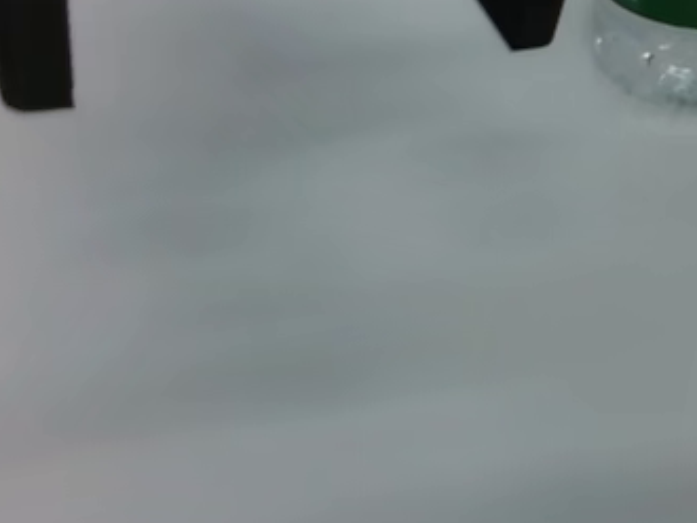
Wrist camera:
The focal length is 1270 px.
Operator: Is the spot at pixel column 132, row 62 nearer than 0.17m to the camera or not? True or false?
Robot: False.
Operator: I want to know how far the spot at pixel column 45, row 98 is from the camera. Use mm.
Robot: ~159mm.
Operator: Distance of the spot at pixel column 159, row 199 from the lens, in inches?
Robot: ~13.4in.
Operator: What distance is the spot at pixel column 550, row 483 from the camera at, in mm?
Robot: ~260mm.
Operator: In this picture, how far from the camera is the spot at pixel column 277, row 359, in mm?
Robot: ~292mm.
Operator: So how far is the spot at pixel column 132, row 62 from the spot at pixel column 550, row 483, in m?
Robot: ~0.197m.
